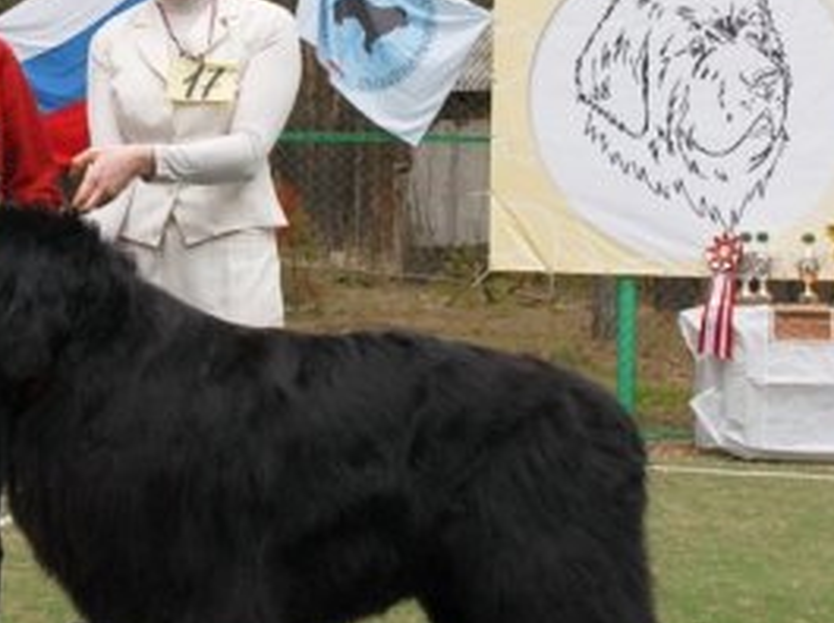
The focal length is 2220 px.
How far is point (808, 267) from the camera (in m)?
9.418
